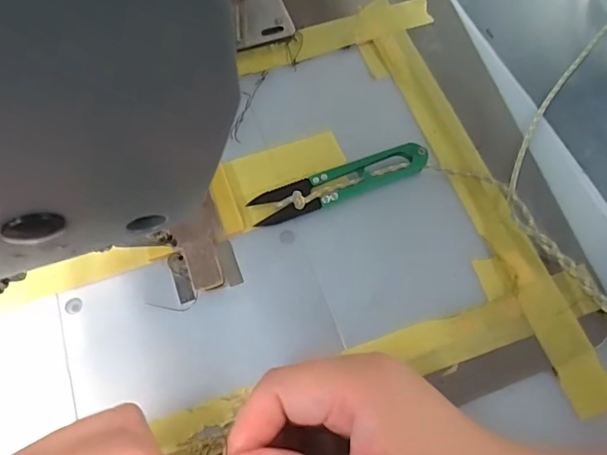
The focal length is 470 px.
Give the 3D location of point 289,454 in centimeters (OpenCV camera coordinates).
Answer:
(-0.5, 7.9, 16.4)

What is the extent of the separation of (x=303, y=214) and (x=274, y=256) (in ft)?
0.097

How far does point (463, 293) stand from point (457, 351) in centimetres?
3.1

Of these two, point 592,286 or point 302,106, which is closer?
point 592,286

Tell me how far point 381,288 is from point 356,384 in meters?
0.090

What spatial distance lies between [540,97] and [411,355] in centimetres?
19.3

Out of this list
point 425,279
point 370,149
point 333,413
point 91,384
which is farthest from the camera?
point 370,149

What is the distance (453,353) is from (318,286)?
7.5cm

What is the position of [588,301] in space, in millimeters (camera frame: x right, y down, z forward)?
(149, 39, 246)

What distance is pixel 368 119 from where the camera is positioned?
0.299 m

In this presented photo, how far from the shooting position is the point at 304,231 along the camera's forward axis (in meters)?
0.264

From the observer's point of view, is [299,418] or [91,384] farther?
[91,384]

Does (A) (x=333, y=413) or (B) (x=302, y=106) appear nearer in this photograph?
(A) (x=333, y=413)

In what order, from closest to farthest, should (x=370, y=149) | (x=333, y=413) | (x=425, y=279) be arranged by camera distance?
1. (x=333, y=413)
2. (x=425, y=279)
3. (x=370, y=149)

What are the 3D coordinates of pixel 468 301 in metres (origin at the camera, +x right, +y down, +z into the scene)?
(0.086, 0.039, 0.247)

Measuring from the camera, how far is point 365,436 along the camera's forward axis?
16.2 centimetres

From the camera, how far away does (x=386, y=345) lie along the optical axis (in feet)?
0.773

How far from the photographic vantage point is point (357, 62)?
1.030 feet

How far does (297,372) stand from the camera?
0.171 metres

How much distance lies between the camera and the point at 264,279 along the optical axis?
25.2 centimetres

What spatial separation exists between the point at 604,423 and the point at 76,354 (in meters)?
0.258

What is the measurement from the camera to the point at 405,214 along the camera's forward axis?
0.872 feet

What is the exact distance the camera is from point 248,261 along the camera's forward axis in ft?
0.838
